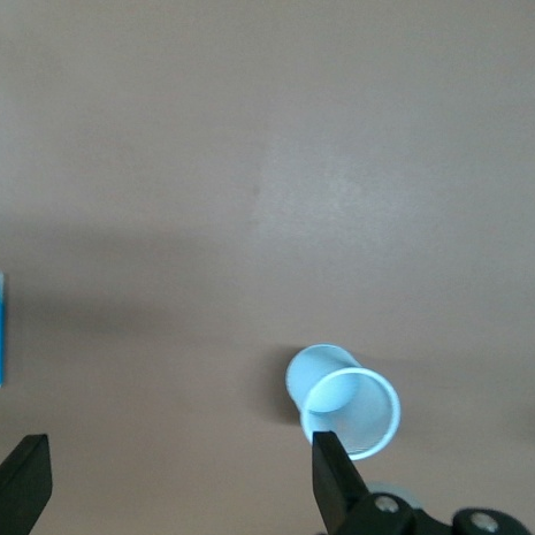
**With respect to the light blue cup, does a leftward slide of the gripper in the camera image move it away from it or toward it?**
away from it

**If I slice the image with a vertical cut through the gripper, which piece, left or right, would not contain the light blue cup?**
left

